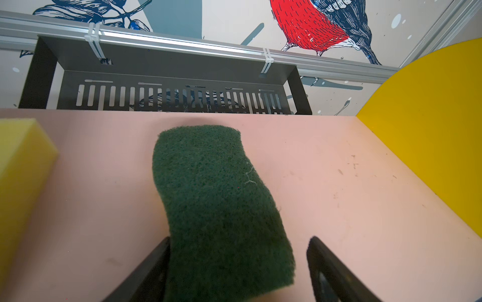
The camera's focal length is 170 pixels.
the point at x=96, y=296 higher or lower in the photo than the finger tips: Lower
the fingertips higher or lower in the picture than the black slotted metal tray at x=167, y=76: Lower
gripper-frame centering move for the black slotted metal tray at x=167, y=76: Left by 133 millimeters, up by 57 millimeters
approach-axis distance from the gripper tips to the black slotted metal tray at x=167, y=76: 269 millimeters
